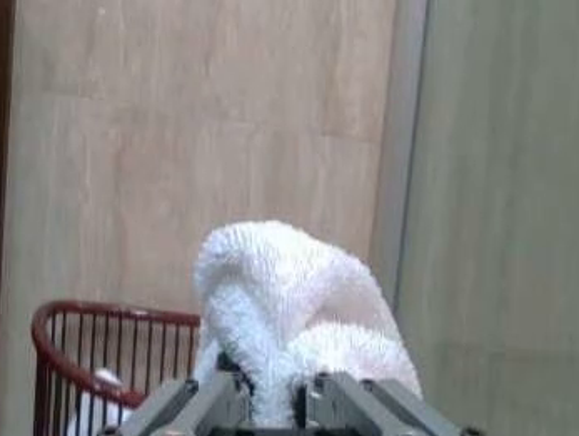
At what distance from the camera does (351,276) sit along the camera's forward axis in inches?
7.68

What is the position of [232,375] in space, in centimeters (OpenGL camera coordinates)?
(-1.8, -3.6, -16.6)

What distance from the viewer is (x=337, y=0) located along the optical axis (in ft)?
2.41

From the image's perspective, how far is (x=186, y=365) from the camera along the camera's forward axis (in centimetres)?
72.3

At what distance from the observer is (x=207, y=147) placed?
717mm

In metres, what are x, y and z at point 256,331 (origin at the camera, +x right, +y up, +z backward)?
(-0.011, -0.028, -0.181)

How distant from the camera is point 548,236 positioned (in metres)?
0.48

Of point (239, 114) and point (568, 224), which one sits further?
point (239, 114)

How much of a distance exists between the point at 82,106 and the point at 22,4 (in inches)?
4.78

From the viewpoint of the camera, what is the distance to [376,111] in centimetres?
76.0

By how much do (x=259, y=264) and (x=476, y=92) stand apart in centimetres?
48.8

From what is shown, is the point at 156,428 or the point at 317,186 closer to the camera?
the point at 156,428

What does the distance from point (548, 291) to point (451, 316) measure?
156 millimetres

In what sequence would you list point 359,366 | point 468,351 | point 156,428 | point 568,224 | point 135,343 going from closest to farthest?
point 156,428 < point 359,366 < point 568,224 < point 468,351 < point 135,343

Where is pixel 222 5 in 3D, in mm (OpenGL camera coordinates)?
(-90, 213, -703)

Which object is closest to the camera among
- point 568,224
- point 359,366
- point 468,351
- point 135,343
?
point 359,366

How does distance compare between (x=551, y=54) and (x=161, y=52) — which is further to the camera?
(x=161, y=52)

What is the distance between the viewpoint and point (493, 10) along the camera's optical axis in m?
0.59

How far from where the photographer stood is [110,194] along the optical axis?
2.285 feet

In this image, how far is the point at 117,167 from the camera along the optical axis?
27.36 inches

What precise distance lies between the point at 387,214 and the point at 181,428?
0.63m

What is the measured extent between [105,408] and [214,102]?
0.33m
